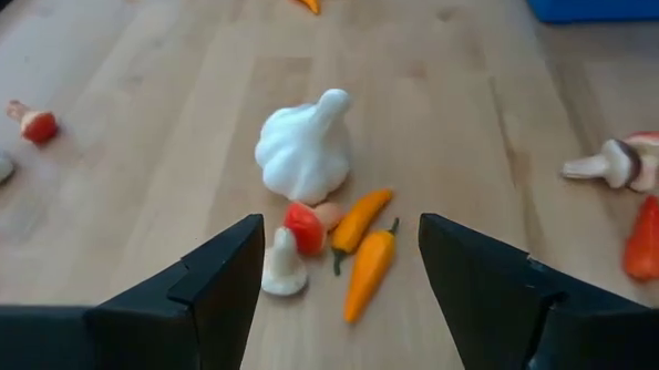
To get my fingers lined up with the red-capped mushroom at (38,122), which way and how far do I move sideways in meters?
0.208 metres left
To get my fingers lined up with the larger garlic bulb at (301,153), which way and how far do I move sideways in meters?
0.014 metres left
Robot, how far forward along the gripper's axis is the larger garlic bulb at (301,153) from your fingertips in meters?
About 0.092 metres
How much does the wrist need to advance for the fingertips to be even with the red-capped mushroom at (38,122) in meters?
About 0.159 metres
